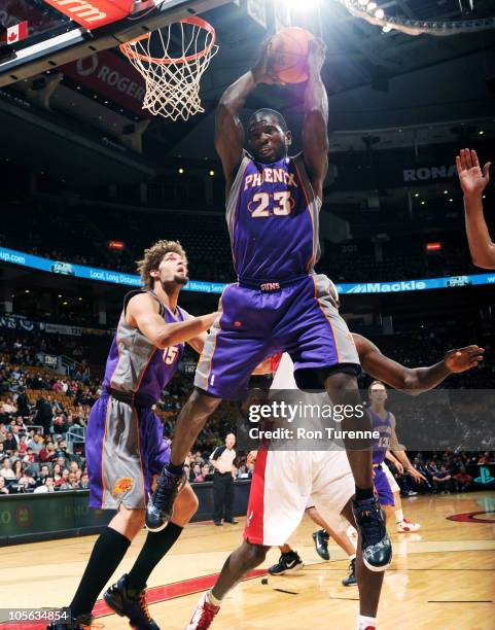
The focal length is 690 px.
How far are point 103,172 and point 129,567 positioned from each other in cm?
2138

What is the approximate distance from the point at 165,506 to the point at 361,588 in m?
1.04

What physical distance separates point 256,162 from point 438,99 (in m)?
29.5

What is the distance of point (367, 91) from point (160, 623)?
29.1m

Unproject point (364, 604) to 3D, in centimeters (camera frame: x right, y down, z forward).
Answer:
(57, 140, 335)

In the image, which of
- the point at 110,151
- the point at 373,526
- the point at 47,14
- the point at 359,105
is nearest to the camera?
the point at 373,526

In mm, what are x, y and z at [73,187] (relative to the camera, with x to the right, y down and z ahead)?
(-7196, -5259, 28719)

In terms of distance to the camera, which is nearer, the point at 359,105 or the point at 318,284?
the point at 318,284

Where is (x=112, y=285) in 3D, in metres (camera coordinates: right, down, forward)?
(-4.93, -1.07, 25.36)

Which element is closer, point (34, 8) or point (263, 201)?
point (263, 201)

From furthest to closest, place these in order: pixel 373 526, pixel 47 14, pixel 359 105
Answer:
pixel 359 105 > pixel 47 14 > pixel 373 526

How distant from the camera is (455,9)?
70.0 ft

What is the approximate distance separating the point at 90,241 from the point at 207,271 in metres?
4.87

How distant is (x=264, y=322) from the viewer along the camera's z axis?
3330mm

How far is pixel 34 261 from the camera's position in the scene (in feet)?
73.8

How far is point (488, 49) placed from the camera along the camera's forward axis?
88.7 ft

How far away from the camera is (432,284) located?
29.3 metres

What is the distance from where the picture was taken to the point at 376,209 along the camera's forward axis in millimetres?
33844

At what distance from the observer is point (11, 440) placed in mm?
13562

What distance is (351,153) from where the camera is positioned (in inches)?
1312

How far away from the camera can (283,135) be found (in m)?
3.79

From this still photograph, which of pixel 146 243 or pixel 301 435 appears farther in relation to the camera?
pixel 146 243

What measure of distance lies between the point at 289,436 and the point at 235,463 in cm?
1260
